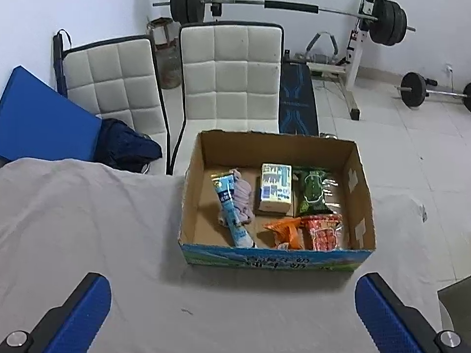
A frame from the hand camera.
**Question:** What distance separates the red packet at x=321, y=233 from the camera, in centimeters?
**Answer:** Approx. 52.9 cm

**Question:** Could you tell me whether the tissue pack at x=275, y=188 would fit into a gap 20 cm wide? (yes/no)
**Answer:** Yes

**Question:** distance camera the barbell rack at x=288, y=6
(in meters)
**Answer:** Approx. 1.509 m

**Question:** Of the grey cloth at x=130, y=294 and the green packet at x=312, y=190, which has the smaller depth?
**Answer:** The grey cloth

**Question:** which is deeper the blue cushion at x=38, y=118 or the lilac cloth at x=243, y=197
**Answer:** The blue cushion

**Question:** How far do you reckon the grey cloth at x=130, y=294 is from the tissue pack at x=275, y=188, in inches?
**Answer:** Approx. 13.2 in

